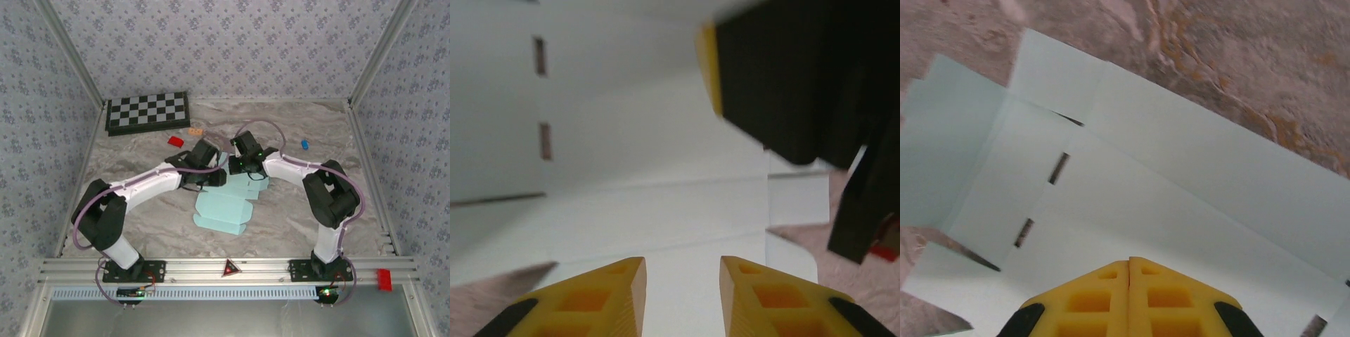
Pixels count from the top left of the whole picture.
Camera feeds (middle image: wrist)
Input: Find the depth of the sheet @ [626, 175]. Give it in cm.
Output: Approximately 16.8 cm.
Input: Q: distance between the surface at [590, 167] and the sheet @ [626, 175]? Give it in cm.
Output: Approximately 2.1 cm.
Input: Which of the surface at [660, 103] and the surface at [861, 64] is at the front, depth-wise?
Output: The surface at [861, 64].
